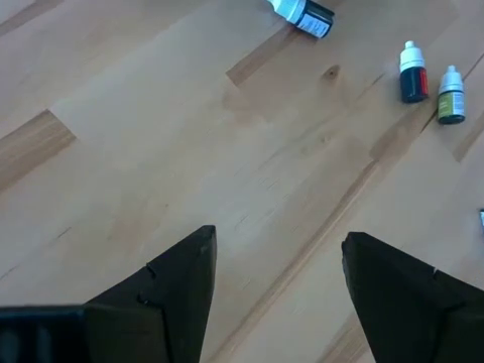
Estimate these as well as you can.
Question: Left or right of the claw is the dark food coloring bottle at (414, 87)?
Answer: right

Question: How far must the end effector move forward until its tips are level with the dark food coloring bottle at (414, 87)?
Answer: 160 mm

